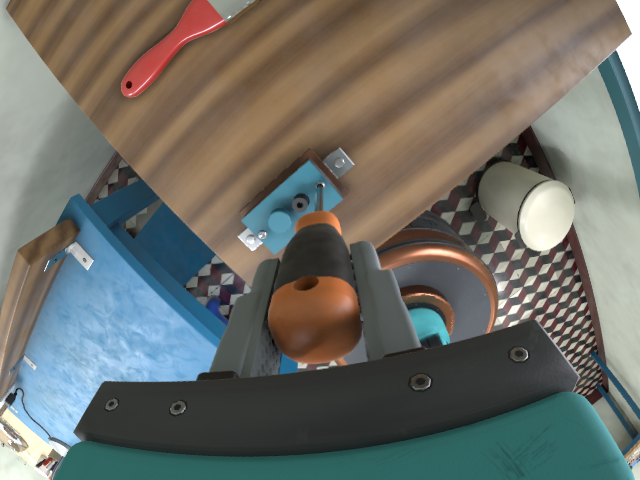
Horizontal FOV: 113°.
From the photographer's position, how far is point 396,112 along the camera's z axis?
0.29m

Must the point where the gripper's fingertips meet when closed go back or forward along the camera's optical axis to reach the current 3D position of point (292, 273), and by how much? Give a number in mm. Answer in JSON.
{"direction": "back", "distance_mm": 35}

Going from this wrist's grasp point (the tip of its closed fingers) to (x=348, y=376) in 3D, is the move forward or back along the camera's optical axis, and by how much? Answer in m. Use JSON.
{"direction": "back", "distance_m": 0.092}

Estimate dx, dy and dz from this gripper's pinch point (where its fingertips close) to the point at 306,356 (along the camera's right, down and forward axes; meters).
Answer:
(-0.004, 0.026, -0.048)

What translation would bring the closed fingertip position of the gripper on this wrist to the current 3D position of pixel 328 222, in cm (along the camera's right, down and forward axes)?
(0.5, -2.3, 1.9)

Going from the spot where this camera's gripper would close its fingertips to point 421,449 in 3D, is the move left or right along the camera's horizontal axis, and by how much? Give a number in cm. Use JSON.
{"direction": "right", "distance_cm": 1.6}

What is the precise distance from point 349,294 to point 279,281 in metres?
0.03

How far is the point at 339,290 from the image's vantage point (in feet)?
0.34

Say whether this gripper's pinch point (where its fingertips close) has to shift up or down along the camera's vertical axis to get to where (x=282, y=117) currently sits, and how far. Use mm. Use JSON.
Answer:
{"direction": "up", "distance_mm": 132}

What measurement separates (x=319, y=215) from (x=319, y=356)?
9.1cm

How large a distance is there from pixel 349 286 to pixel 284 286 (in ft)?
0.07

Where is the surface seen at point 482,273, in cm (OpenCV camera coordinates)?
(48.6, 10.0, 88.4)

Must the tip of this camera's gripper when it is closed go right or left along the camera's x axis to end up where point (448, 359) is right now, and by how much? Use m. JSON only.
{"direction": "right", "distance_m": 0.026}

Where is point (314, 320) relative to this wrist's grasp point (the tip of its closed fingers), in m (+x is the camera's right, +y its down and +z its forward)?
(-0.001, 0.011, -0.054)

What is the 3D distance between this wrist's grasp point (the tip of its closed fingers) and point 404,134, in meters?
0.21

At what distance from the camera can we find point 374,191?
326 mm

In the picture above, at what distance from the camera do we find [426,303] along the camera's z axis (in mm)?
861

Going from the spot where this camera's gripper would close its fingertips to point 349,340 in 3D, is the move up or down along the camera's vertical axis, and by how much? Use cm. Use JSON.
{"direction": "down", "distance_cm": 2.0}

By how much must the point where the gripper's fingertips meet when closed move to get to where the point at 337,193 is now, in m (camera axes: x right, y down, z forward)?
(0.017, -0.056, 0.144)

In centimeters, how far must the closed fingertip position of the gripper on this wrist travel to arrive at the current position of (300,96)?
20.4
